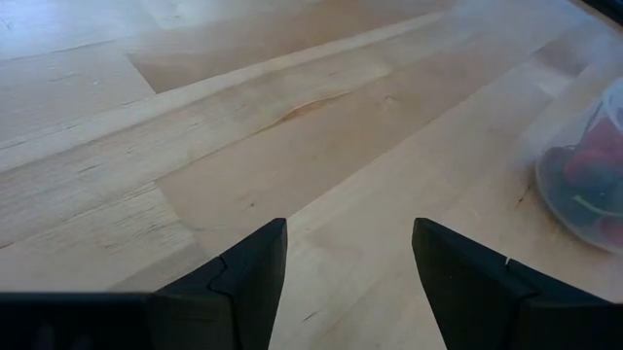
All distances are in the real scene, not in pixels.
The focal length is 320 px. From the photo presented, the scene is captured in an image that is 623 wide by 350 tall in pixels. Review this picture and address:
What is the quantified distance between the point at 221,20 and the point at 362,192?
0.157 metres

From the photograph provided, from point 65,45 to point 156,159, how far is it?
90mm

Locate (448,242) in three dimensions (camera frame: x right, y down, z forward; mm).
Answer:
(35, 17, 83)

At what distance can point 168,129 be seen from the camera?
0.155 metres

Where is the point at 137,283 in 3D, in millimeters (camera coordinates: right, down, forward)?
(-64, 38, 114)

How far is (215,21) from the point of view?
217 mm

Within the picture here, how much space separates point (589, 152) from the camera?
0.586ft

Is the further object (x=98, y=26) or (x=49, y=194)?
(x=98, y=26)

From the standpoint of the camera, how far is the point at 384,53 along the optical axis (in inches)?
10.15

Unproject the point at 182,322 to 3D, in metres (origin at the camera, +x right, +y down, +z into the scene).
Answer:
(-0.018, 0.020, 0.043)

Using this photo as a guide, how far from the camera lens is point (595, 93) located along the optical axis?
338mm

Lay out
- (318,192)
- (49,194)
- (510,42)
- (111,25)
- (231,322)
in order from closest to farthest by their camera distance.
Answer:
(231,322), (49,194), (318,192), (111,25), (510,42)

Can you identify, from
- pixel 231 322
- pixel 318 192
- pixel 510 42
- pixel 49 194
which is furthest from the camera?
pixel 510 42

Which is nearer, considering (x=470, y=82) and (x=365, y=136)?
(x=365, y=136)

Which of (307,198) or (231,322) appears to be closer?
(231,322)

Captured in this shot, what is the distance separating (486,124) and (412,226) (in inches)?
5.10

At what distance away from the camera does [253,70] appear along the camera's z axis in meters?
0.199

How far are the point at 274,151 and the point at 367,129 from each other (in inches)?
2.59

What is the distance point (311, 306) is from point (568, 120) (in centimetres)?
30.4

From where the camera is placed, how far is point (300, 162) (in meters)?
0.168

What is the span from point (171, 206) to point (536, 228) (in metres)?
0.209

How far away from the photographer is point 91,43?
6.80 inches

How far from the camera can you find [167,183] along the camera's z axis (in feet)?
0.457
